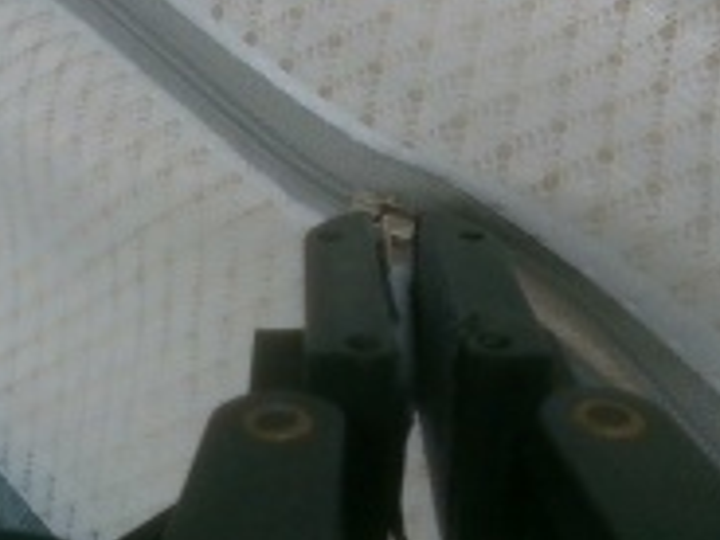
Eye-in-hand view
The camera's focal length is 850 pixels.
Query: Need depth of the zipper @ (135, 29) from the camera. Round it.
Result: 16 cm
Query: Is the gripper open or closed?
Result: Nearly closed
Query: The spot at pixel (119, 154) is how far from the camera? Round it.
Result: 16 cm
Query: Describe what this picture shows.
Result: A dark robot gripper holds a small metallic zipper pull on a grey zipper that runs across white textured fabric.
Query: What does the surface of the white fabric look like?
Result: The white fabric has a mesh-like texture with rows of small holes or dots.
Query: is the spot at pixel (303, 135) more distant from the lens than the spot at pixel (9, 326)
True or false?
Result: false
